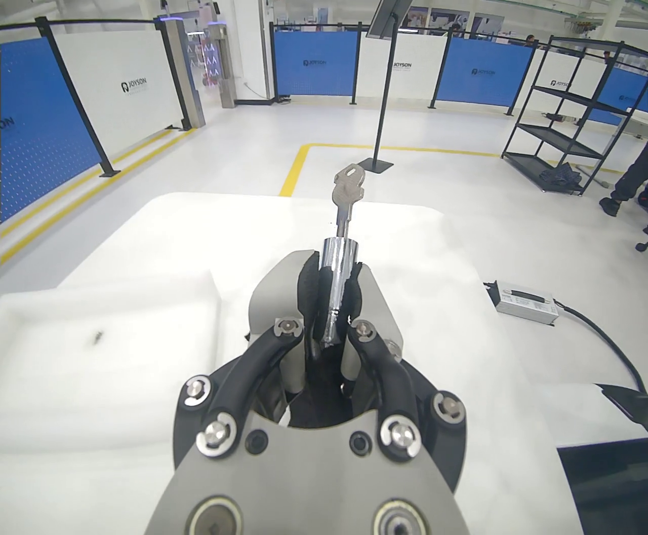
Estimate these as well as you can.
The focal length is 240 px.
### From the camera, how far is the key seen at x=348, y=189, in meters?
Close to 0.127 m.

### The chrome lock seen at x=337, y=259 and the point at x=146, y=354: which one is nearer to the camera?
The chrome lock seen at x=337, y=259 is nearer.

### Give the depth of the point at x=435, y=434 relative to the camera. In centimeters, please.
Depth: 6.2 cm.

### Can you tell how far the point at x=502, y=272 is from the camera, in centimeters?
Approximately 126.7 cm.

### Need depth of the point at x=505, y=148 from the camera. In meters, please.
Roughly 2.432 m from the viewpoint.

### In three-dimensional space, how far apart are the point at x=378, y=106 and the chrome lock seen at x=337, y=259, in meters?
The distance is about 4.981 m.

